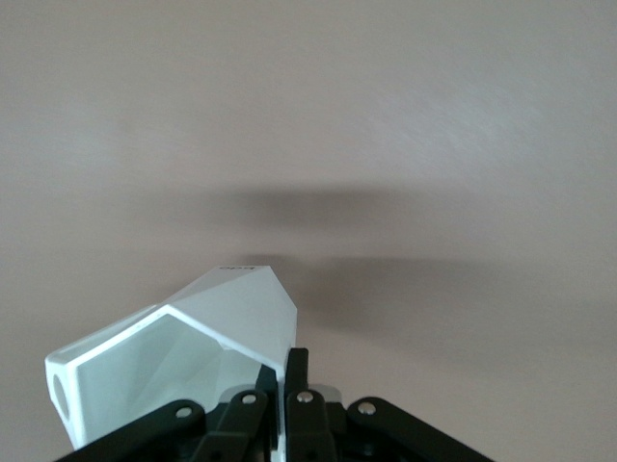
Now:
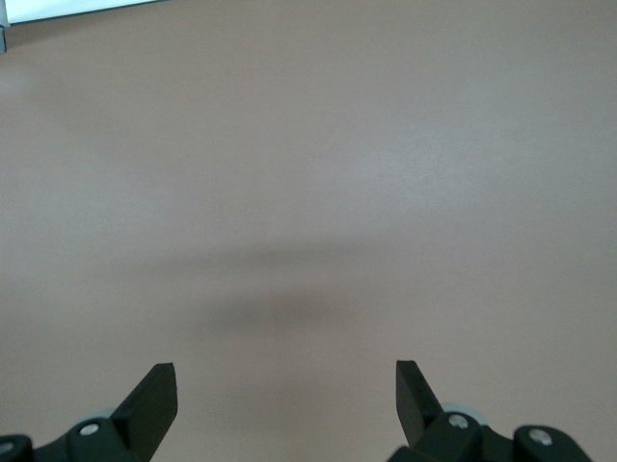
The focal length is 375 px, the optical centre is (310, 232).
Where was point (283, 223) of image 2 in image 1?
[146, 171]
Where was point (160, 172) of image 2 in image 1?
out of view
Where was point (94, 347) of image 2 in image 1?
out of view
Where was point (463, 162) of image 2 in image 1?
[499, 69]
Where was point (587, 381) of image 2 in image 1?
out of view
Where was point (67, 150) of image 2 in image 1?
out of view
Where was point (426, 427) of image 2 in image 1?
on the gripper
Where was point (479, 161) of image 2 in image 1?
[536, 69]
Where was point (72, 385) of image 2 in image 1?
out of view
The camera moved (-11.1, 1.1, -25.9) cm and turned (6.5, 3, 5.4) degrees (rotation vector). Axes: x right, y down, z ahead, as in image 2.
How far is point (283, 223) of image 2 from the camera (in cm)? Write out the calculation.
Same point in image 1: (146, 171)
Lens distortion: small
Without the rotation = (146, 171) rotated by (-6.5, -3, -5.4) degrees = (121, 230)
Disparity in x = 121 − 283 = -162 px
Pixels from centre = 121 − 310 = -189 px
Depth = (focal length × move right − pixels from centre × move ahead) ÷ disparity = (375 × (-11.1) − (-189) × (-25.9)) ÷ (-162) = (-4162.5 − 4895.1) ÷ (-162) = -9057.6 ÷ (-162) = 55.9 cm
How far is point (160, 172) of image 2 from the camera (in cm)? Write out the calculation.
Same point in image 1: out of view, so can't triangulate
Depth by eye ≈ 57.6 cm
